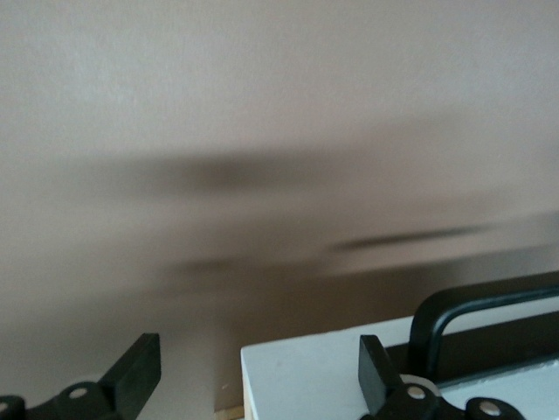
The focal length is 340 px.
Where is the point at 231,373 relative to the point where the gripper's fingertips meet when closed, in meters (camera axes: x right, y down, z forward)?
(-0.035, 0.080, 0.137)

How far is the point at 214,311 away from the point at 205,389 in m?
0.078

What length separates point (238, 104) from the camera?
242 mm

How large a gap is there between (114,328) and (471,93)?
1.162 feet

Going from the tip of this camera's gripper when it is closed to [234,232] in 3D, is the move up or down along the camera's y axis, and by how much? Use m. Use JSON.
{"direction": "up", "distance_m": 0.048}

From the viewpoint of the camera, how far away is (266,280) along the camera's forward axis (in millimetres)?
286

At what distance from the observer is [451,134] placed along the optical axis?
299 millimetres

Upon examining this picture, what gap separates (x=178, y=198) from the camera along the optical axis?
24.8 cm

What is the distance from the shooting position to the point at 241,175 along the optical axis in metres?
0.256

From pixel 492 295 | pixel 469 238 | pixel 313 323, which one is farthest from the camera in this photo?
pixel 469 238

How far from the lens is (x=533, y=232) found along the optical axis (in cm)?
36.2

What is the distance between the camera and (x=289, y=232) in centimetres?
28.0

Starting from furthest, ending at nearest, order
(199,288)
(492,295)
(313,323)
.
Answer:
(313,323) → (199,288) → (492,295)

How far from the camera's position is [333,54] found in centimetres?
25.1

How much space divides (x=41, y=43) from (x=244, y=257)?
193 millimetres

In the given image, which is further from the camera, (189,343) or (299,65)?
(189,343)

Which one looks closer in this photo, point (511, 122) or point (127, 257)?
point (127, 257)

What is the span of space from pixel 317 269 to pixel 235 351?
0.333 feet

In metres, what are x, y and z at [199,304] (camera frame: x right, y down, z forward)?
(-0.067, 0.074, 0.275)

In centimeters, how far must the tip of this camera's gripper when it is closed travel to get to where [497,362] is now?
11.7

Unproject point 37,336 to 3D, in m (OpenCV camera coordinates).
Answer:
(-0.179, 0.090, 0.246)

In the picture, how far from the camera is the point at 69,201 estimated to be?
0.748 feet

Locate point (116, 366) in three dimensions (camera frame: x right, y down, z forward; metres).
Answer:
(-0.059, 0.055, 0.120)

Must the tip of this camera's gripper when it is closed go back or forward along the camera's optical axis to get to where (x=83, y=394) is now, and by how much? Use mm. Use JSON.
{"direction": "back", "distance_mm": 62}

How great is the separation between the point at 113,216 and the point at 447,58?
290 millimetres

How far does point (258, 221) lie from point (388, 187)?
0.388 feet
